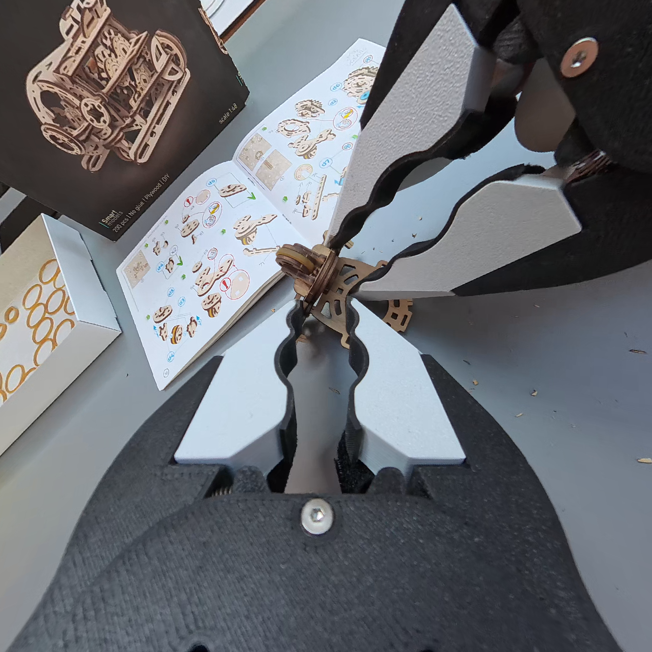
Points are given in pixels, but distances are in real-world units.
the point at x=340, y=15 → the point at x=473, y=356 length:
33.5cm
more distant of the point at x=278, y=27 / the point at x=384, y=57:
the point at x=278, y=27
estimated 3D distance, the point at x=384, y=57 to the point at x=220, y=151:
22.4cm
